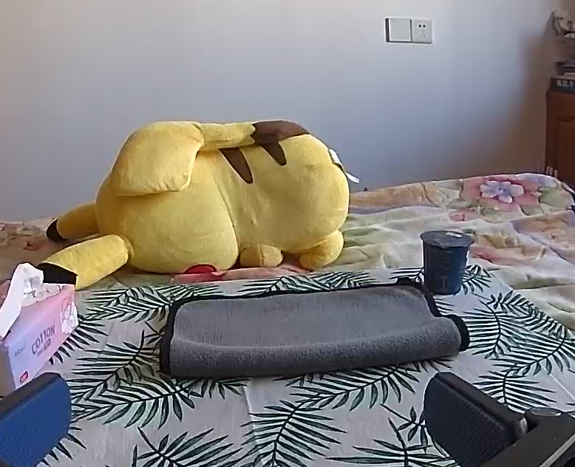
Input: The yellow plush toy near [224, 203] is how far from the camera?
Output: Estimated at 80 cm.
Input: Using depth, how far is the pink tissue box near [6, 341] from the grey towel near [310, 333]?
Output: That's roughly 29 cm.
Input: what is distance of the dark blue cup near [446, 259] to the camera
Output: That's 65 cm.
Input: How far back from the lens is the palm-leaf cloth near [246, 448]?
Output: I'd say 38 cm.
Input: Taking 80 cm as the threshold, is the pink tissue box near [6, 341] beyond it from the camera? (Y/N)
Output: N.
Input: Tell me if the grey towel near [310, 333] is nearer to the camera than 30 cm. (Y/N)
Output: N.
